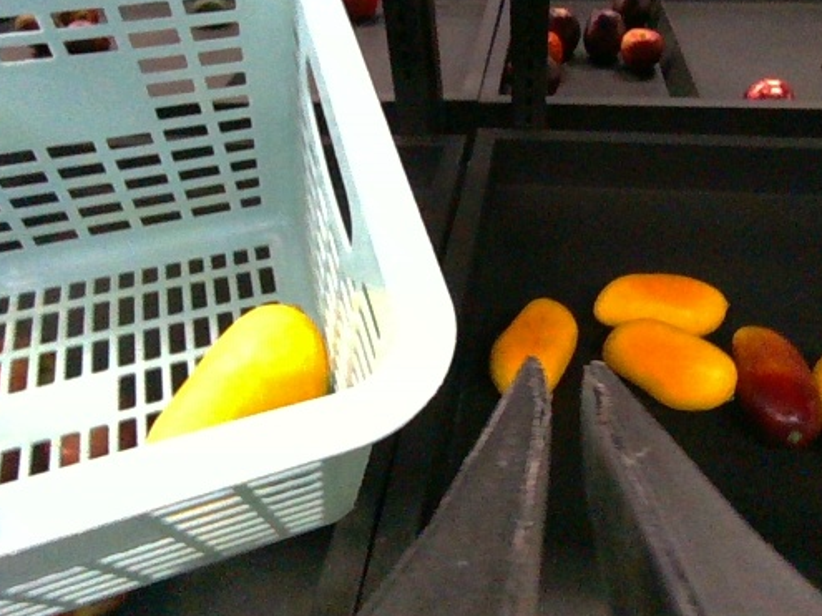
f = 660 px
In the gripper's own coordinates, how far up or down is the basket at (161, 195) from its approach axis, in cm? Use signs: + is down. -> 11.2
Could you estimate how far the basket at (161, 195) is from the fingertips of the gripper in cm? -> 38.0
